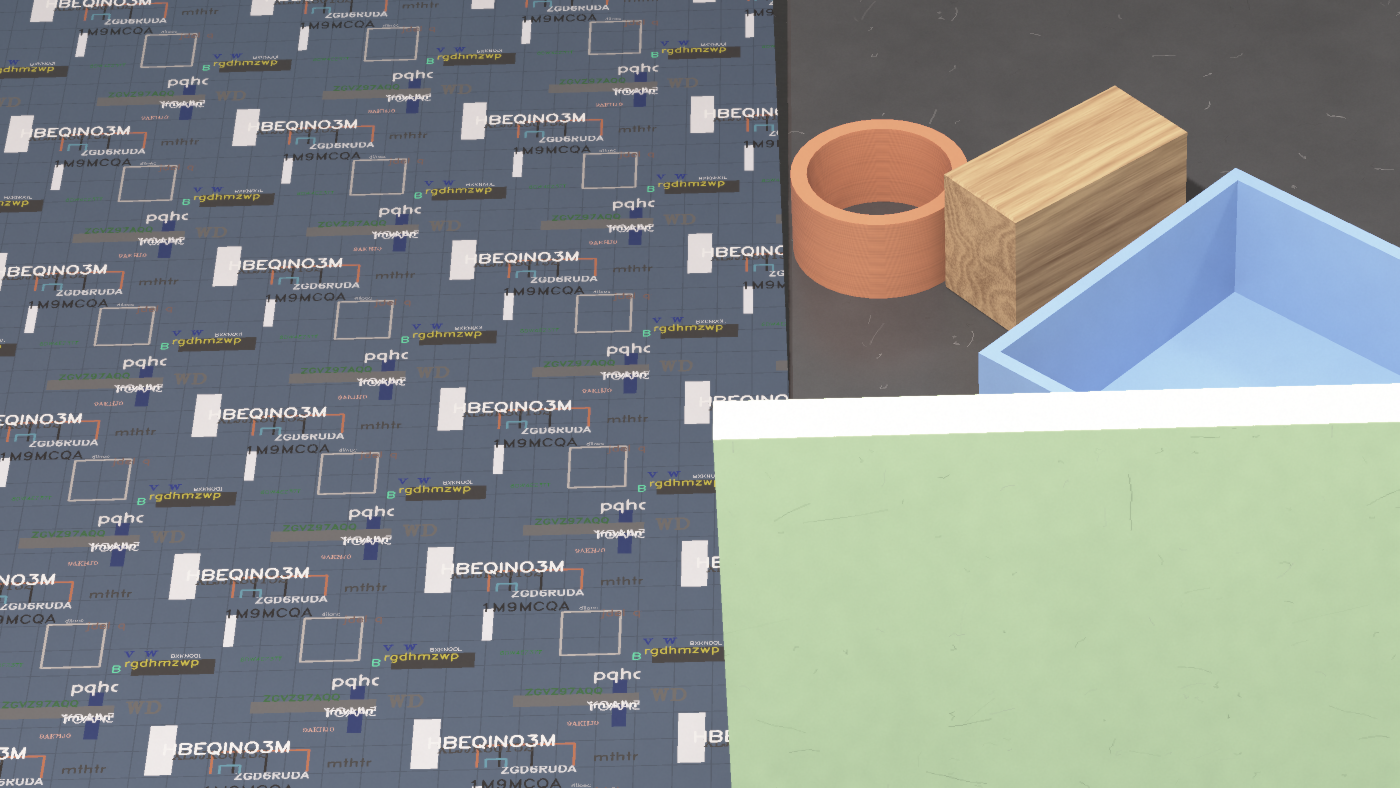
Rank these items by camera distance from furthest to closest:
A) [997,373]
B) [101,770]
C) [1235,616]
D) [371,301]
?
[371,301] > [101,770] > [997,373] > [1235,616]

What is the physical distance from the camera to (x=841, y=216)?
2.622 meters

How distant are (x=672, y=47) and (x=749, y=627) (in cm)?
218.2

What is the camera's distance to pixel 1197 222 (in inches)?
101.38

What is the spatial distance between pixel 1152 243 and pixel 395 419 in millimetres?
1103

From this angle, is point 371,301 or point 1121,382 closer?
point 1121,382

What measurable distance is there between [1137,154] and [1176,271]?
0.069 meters

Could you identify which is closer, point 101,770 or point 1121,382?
point 1121,382

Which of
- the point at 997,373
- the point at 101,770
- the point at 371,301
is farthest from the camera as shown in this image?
the point at 371,301

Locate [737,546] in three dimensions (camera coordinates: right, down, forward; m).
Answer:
(0.013, 0.052, 1.720)

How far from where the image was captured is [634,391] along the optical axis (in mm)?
3570

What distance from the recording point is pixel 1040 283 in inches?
102.60

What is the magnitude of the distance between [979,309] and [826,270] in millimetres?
83

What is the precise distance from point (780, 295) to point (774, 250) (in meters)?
0.054

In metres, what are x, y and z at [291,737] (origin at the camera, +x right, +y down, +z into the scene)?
(-0.266, 0.224, 3.305)

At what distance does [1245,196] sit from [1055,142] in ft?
0.340

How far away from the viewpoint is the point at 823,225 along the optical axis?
103.52 inches

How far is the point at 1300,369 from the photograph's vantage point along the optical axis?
2.580 meters

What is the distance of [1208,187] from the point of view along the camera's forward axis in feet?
8.476

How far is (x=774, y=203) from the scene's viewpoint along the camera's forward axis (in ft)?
12.255

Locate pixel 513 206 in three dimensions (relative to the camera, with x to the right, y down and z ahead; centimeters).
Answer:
(-13.8, -13.8, 374.6)

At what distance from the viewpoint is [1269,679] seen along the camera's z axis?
1.756 m

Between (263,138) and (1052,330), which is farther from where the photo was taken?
(263,138)
